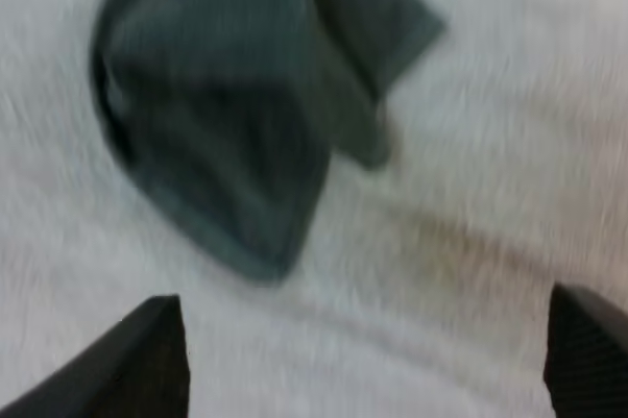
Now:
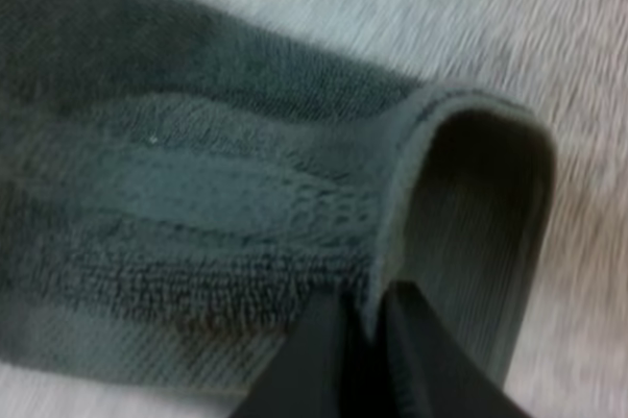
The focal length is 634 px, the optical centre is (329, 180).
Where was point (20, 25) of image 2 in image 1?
out of view
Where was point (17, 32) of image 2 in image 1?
out of view
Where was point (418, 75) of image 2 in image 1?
out of view
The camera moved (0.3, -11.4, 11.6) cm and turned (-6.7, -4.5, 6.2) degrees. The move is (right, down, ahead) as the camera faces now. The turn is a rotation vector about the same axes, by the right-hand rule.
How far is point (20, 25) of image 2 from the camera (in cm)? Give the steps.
Same point in image 1: out of view, so can't triangulate
Estimated depth ~ 14.8 cm
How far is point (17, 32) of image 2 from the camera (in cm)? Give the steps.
Same point in image 1: out of view, so can't triangulate
Estimated depth ~ 14.7 cm
